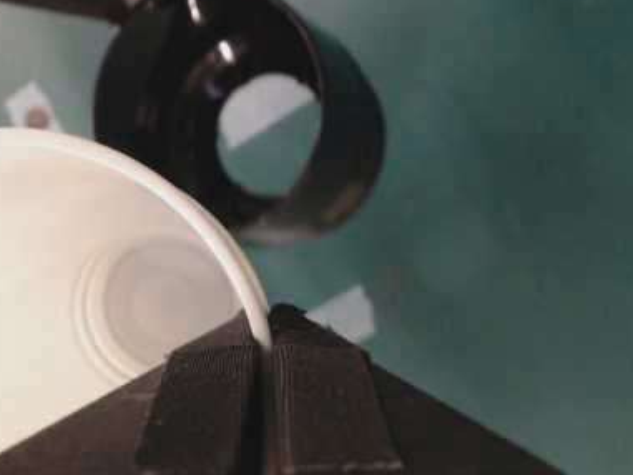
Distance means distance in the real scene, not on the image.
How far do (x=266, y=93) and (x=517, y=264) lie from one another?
0.113 meters

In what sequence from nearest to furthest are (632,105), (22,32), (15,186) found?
1. (15,186)
2. (632,105)
3. (22,32)

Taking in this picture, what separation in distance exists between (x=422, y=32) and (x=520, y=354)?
12.1cm

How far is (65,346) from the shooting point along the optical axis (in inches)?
7.39

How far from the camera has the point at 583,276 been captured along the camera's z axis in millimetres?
378

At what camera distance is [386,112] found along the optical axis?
15.68 inches

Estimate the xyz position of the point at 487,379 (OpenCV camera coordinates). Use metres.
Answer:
(0.061, 0.051, 0.386)

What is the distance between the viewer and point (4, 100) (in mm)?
442

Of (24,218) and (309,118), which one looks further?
(309,118)

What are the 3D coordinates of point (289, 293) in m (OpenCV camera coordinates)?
(-0.010, 0.021, 0.407)

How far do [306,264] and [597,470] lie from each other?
5.04 inches

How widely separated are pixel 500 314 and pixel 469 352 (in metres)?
0.018

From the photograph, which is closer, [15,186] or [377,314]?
[15,186]

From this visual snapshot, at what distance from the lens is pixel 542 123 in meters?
0.383

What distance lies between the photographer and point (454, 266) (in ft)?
1.282

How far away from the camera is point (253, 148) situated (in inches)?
16.22

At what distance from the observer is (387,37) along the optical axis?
0.399 metres

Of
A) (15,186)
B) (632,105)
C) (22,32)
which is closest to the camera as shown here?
(15,186)

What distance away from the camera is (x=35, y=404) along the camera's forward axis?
184 mm

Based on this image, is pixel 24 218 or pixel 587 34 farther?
pixel 587 34

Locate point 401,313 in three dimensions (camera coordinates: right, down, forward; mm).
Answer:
(31, 28, 395)

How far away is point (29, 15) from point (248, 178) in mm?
115
